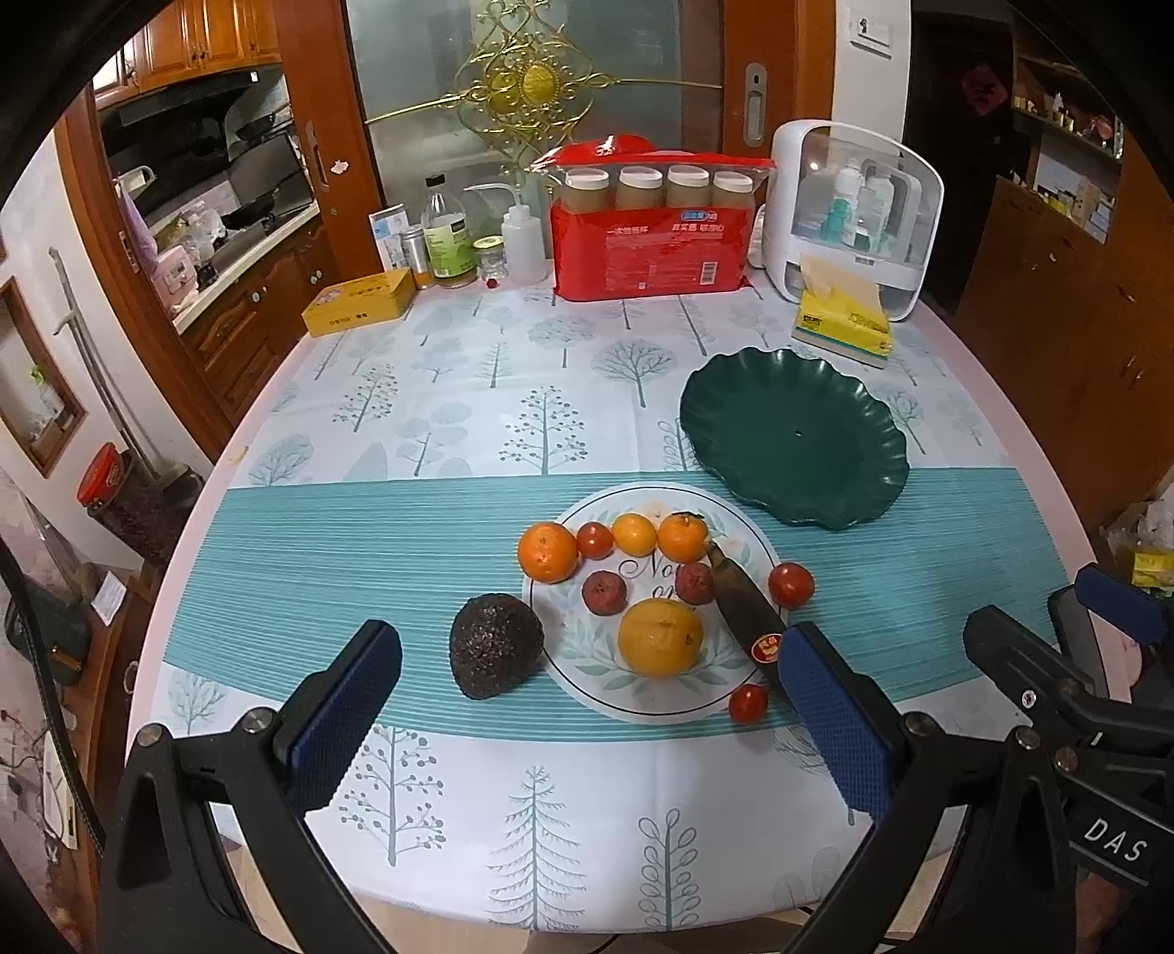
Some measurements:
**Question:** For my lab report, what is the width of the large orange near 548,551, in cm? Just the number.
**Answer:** 4.4

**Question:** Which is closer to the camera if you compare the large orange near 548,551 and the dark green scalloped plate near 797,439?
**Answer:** large orange

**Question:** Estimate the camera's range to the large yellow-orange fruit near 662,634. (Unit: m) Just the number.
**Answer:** 0.258

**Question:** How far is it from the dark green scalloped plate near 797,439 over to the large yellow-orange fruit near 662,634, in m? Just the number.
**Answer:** 0.260

